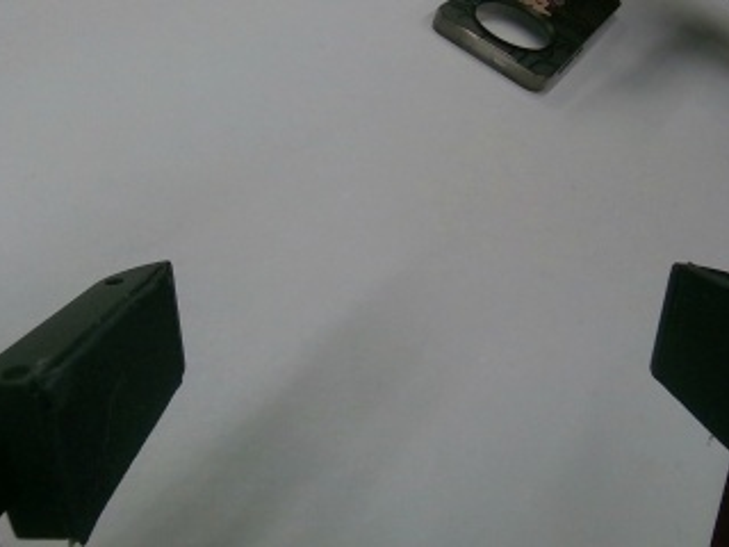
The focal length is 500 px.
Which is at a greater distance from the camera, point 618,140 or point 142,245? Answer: point 618,140
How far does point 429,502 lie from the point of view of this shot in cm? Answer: 14.3
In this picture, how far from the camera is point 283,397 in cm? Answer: 15.0
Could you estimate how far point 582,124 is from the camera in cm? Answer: 27.7
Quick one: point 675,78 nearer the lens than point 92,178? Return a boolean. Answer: False
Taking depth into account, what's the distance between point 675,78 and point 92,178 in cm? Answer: 36.1
